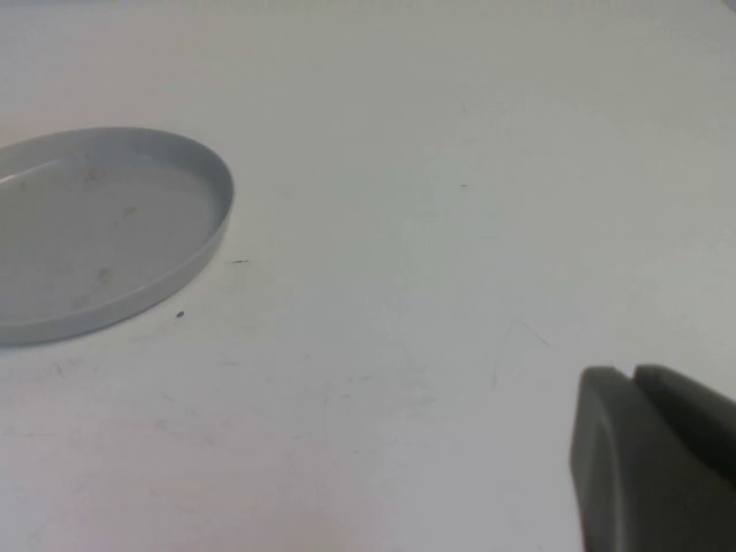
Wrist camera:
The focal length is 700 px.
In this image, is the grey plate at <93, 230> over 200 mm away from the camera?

yes

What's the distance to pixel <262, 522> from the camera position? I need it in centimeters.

26.4

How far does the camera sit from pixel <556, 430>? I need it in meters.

0.294

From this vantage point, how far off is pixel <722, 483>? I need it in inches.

3.2

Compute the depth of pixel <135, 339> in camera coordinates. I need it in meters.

0.341

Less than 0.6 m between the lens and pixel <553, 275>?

yes

